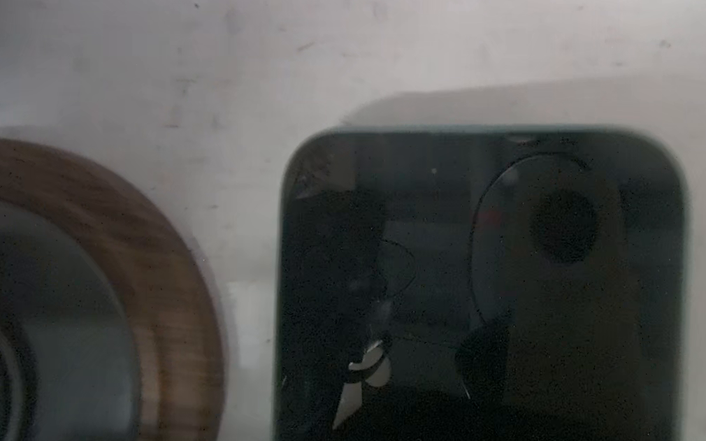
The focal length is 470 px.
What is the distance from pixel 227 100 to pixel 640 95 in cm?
8.9

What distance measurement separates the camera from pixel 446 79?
9.9 cm

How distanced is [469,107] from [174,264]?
0.225 feet

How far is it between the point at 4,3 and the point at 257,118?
0.058 m

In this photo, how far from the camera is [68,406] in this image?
4.14 inches

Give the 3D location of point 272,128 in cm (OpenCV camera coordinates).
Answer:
(-1.6, -1.8, 10.7)

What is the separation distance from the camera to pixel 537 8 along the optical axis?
0.315ft

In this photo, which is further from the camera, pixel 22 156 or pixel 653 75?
pixel 22 156

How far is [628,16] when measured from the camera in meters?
0.092

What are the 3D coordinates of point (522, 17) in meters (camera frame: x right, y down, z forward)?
(0.037, -0.041, 0.096)

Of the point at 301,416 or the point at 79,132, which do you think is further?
the point at 79,132

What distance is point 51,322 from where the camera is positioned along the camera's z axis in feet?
0.350

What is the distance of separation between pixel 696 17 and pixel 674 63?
0.43 inches

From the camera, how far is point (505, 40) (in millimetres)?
97

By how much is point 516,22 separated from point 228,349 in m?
0.090

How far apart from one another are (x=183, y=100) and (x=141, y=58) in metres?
0.012

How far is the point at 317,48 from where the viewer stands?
4.15 inches

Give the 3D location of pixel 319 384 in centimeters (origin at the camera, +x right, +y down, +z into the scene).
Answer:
(-0.5, 2.7, 8.8)

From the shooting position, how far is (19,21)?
11.9 cm

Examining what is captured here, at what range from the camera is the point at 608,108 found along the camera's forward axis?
0.092 metres
